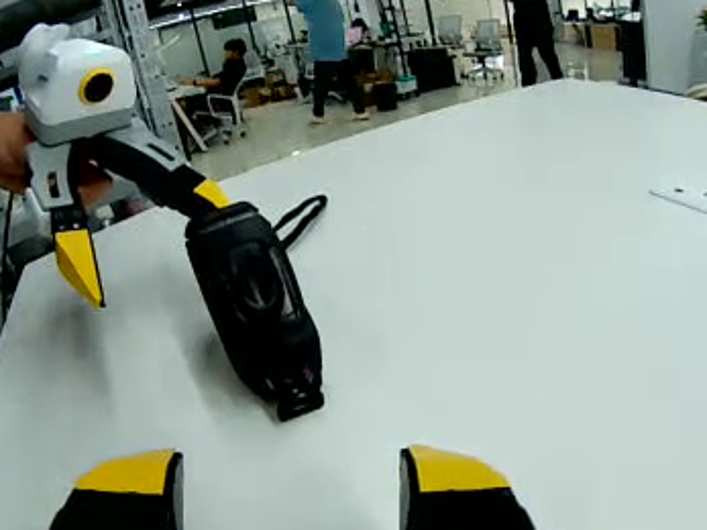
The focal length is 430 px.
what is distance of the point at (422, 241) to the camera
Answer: 0.328 m.
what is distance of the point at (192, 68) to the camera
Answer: 4.861 m.
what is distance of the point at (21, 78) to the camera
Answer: 0.205 m.
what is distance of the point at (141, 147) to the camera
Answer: 0.274 m.
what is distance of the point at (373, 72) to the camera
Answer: 4.389 m.
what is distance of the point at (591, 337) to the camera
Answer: 0.207 m.
